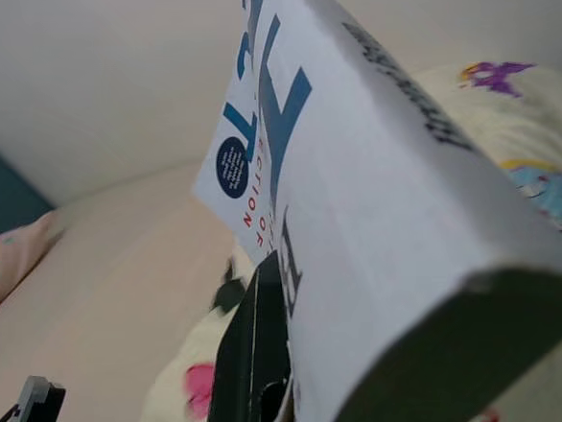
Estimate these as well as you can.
(1) Point column 268, row 35 vs point column 318, row 182: is the first one farther from the camera?
Solution: yes
(2) Looking at this photo, is point column 419, row 360 farther from the camera than point column 296, row 7?
Solution: no
(3) I want to know how far point column 540, row 196 is from the camera.
Solution: From the viewpoint of this photo, point column 540, row 196 is 48.9 cm away.
(4) the camera and point column 523, row 160 less than 20 cm apart?
Solution: no
(5) What's the depth of point column 334, row 149 in this frame?
Solution: The estimated depth of point column 334, row 149 from the camera is 6.1 cm.
